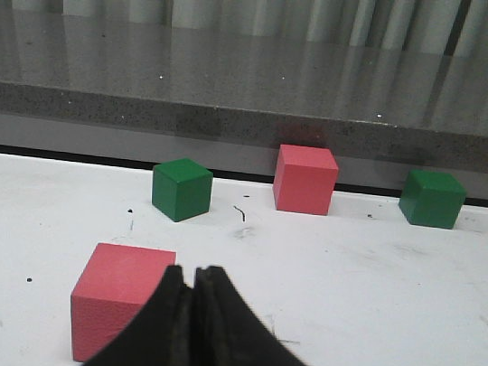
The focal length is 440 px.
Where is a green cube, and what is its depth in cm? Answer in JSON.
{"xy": [182, 189], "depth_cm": 46.4}
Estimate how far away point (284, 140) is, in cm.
55.9
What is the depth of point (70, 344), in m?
0.320
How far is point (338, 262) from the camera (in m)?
0.441
